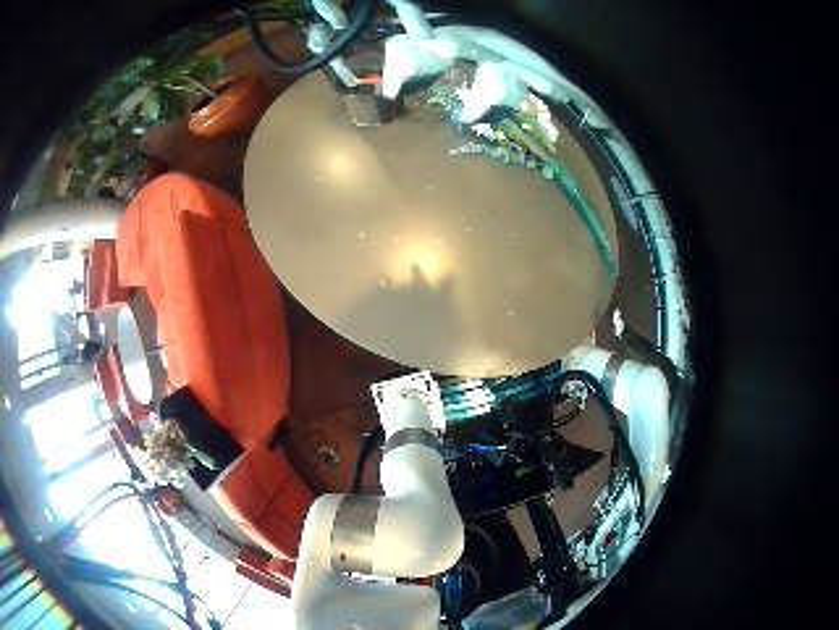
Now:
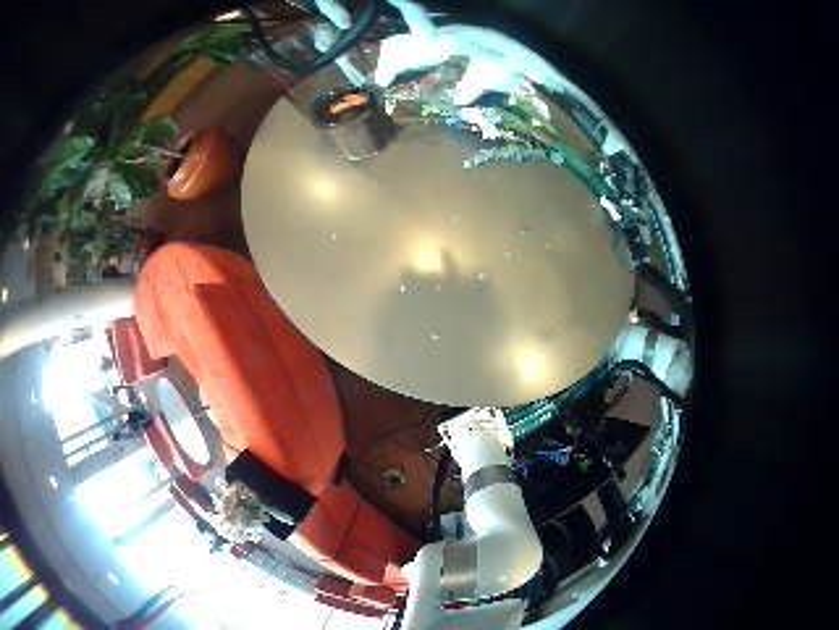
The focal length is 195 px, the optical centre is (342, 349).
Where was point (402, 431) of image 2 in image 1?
[345, 410]
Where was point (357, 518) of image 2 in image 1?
[284, 488]
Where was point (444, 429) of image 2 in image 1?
[378, 389]
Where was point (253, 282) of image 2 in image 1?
[238, 226]
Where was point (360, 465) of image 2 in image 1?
[298, 438]
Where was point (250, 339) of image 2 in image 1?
[218, 276]
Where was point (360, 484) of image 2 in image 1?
[294, 456]
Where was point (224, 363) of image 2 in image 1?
[187, 292]
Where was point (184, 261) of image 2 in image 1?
[179, 192]
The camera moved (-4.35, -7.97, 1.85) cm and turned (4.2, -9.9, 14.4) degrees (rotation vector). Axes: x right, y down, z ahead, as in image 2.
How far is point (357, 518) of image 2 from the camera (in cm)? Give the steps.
Same point in image 1: (284, 488)
Lens distortion: too large to triangulate
Depth by eye ≈ 118.5 cm
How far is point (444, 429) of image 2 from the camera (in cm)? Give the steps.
Same point in image 1: (378, 389)
Lens distortion: too large to triangulate
Depth by eye ≈ 36.4 cm
